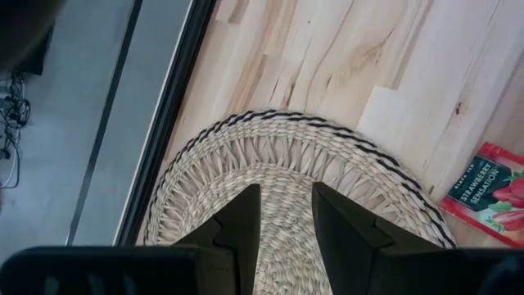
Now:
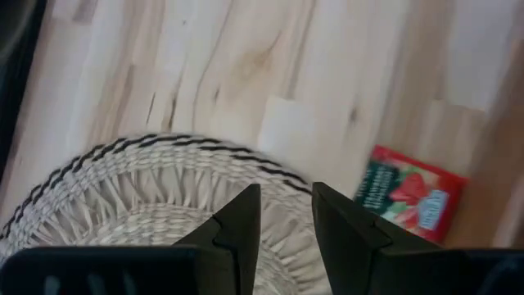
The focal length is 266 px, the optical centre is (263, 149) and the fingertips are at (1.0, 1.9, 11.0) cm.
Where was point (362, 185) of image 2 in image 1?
[462, 178]
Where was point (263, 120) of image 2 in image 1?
[366, 106]
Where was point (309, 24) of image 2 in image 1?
[422, 21]
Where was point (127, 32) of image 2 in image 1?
[264, 29]
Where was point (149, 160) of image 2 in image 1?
[268, 129]
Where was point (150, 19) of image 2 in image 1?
[282, 18]
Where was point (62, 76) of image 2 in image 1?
[216, 62]
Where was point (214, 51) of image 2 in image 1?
[331, 45]
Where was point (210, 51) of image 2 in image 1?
[327, 44]
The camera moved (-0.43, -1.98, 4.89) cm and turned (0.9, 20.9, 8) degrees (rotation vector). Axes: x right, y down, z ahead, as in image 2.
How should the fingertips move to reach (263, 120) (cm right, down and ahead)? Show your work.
Same point in image 1: (366, 106)
Lens distortion: small
Without the rotation = (366, 106) rotated by (-0.9, -20.9, -8) degrees = (258, 106)
Disparity in y = 106 − 120 = -14 px
Pixels from centre = 106 − 149 = -43 px
Depth = (focal length × move down − pixels from centre × move ahead) / disparity = (266 × (-1.98) − (-43) × 4.89) / (-14) = (-526.68 − (-210.27)) / (-14) = -316.41 / (-14) = 22.6 cm
Right of the camera = (x − centre x) × depth / focal length = (263 − 263) × 22.6 / 266 = 0.0 cm
Down from the camera = (y − centre y) × depth / focal length = (120 − 149) × 22.6 / 266 = -2.5 cm
Offset = (right, down, depth) − fingertips = (0.0, -2.5, 22.6) − (1.0, 1.9, 11.0) = (-1.0, -4.4, 11.6) cm
Between the fingers? no
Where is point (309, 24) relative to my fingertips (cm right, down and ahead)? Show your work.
Same point in image 1: (422, 21)
Lens distortion: small, but the point shifts too little to triangulate reliably
Depth by eye ≈ 22.2 cm
Right of the camera ≈ 3.8 cm
Down from the camera ≈ -10.6 cm
Offset = (right, down, depth) − fingertips = (3.8, -10.6, 22.2) − (1.0, 1.9, 11.0) = (2.8, -12.5, 11.2) cm
Between the fingers? no
